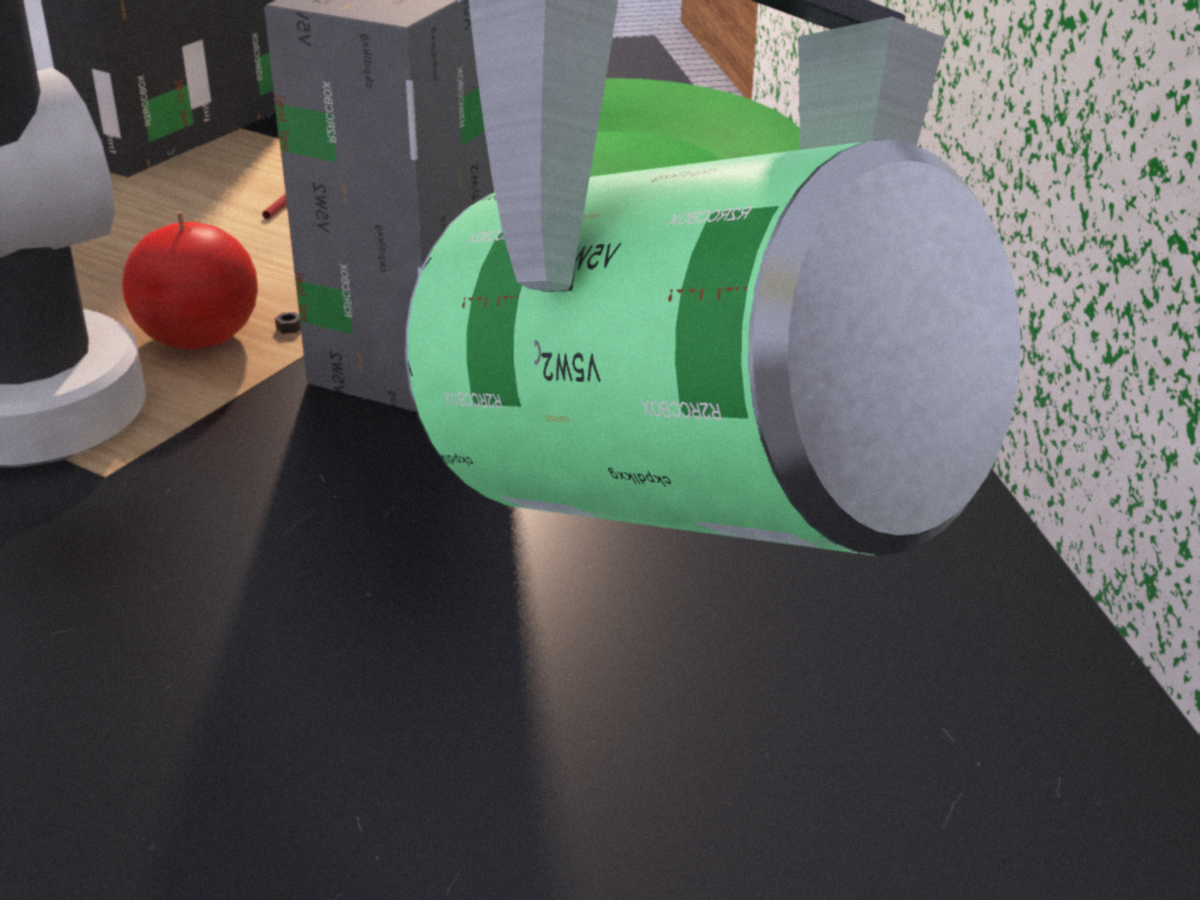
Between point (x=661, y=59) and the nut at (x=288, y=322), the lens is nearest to the nut at (x=288, y=322).
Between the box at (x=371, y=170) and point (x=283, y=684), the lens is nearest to point (x=283, y=684).
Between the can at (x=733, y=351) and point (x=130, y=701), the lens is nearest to the can at (x=733, y=351).
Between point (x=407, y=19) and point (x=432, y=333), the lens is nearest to point (x=432, y=333).
